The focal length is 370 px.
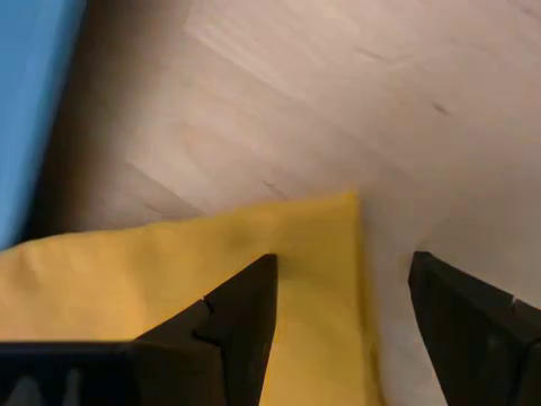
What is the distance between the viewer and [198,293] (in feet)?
0.38

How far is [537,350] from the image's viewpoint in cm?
5.1

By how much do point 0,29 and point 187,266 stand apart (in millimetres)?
91

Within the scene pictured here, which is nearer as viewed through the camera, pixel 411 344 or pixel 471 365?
pixel 471 365

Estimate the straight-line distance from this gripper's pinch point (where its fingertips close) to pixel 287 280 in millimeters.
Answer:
17

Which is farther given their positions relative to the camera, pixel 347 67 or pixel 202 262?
pixel 202 262

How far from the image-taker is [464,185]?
0.09 m

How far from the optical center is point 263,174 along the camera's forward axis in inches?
4.05

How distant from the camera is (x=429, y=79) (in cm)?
8.3

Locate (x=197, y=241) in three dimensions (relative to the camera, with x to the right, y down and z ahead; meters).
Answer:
(-0.022, 0.012, 0.112)

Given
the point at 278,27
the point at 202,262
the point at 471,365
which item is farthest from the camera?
the point at 202,262

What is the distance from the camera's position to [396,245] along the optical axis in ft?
0.31

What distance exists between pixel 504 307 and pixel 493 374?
0.01m

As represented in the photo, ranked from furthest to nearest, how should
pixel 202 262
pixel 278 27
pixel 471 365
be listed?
pixel 202 262, pixel 278 27, pixel 471 365

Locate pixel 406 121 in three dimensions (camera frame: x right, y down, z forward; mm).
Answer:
(34, -20, 87)

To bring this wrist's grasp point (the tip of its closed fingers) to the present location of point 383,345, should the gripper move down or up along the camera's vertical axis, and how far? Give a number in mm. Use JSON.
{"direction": "down", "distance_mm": 23}

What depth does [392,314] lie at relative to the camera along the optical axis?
0.331ft

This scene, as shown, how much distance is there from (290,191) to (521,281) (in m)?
0.07

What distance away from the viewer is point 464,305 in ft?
0.23

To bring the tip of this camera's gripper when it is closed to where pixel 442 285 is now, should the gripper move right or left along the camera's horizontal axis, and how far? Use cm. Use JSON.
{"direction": "right", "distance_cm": 1.8}

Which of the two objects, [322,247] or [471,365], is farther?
[322,247]

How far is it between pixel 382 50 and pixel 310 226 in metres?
0.05

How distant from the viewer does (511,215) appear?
0.08m

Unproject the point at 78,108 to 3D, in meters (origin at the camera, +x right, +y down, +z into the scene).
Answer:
(-0.059, -0.029, 0.118)

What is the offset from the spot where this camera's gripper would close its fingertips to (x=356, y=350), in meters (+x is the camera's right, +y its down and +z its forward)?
(0.004, 0.025, -0.002)

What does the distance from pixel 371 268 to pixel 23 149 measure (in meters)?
0.11

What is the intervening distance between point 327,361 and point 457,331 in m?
0.05
